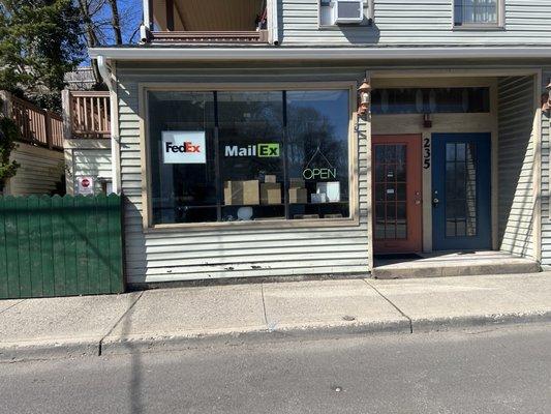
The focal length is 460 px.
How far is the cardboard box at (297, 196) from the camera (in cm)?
735.9
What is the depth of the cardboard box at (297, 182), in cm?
735.9
